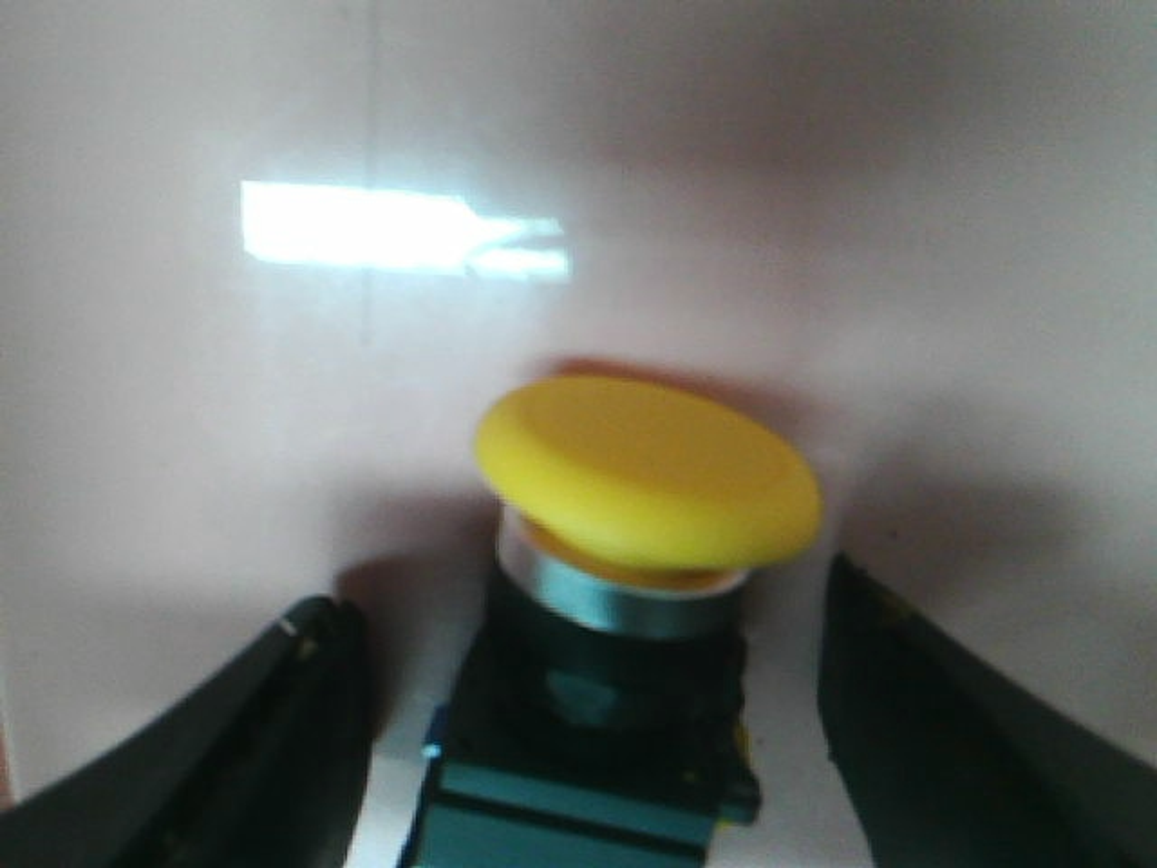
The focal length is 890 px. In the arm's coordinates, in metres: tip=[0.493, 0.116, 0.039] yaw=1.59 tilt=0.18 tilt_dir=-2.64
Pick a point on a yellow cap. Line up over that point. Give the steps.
Yellow cap: pixel (644, 474)
Where the gripper would land: (595, 657)
Offset right in the picture ≈ 0.008 m
Offset up in the picture ≈ 0.032 m
Picture right, in the arm's axes = (cos(yaw), sin(yaw)) = (cos(1.59), sin(1.59)) = (-0.019, 1.000)
Picture up, in the arm's axes = (-sin(yaw), cos(yaw)) = (-1.000, -0.019)
Move = offset right × picture right + offset up × picture up = 0.008 × (-0.019, 1.000) + 0.032 × (-1.000, -0.019) = (-0.032, 0.007) m
Goal = tip + move = (0.493, 0.116) + (-0.032, 0.007) = (0.461, 0.123) m
Length of the move = √((-0.032)² + 0.007²) = 0.033 m
Lined up already (within 0.02 m)? 0.033 ≥ 0.02, so no
